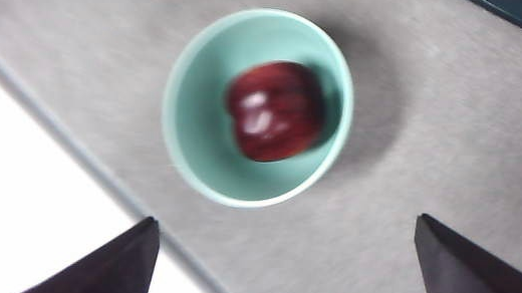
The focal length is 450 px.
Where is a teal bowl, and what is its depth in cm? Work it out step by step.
Location: (246, 38)
Edges: (257, 9), (257, 206)
Size in the image = 206 - 9 = 197 px
Actual size: about 11.9 cm
Distance = focal length * actual size / size in the image = 450 * 11.9 / 197 = 27.2 cm
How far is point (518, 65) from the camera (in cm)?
27.8
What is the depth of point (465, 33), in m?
0.291
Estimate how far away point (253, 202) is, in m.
0.259
